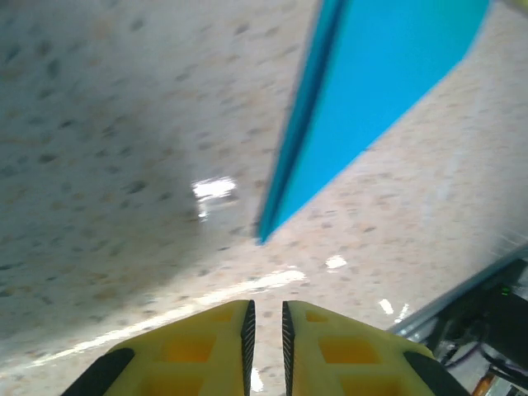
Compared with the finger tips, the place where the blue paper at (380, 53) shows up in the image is higher.
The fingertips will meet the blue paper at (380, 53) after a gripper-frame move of 3.9 cm to the right, 6.7 cm up and 5.8 cm forward.
